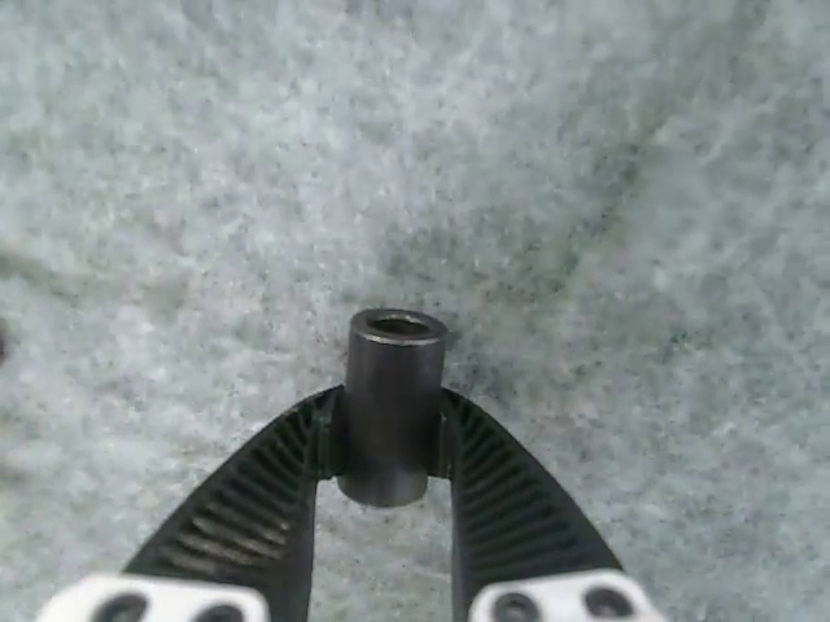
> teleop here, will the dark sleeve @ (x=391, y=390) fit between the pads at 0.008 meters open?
no
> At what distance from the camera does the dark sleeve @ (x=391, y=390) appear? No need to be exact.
0.11 meters
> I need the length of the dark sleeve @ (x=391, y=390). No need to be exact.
0.04 meters
